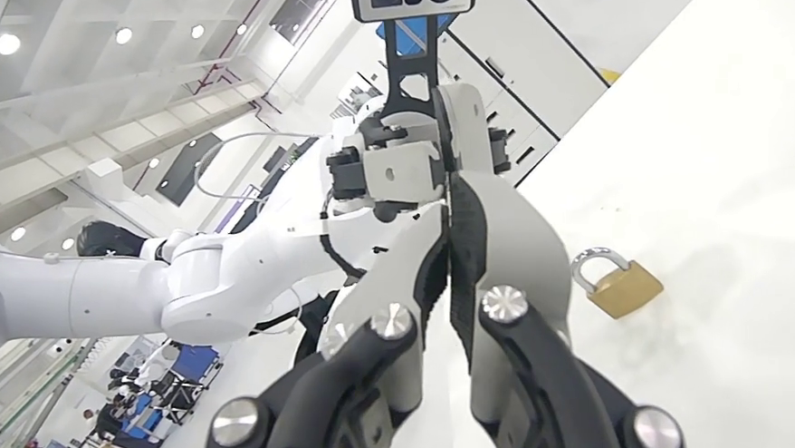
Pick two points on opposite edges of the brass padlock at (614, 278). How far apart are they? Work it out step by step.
Real span: about 4.2 cm
Edges: (594, 304), (629, 260)
Apparent span = sqrt((629 - 594)^2 + (304 - 260)^2) = 56 px
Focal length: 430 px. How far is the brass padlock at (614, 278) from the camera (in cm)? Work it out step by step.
Distance = focal length * real span / apparent span = 430 * 4.2 / 56 = 32.2 cm
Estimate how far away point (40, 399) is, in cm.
456.5
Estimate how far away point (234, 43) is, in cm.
593.5
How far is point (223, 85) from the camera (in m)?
6.20
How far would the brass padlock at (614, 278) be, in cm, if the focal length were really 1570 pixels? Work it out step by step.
Distance = focal length * real span / apparent span = 1570 * 4.2 / 56 = 117.8 cm
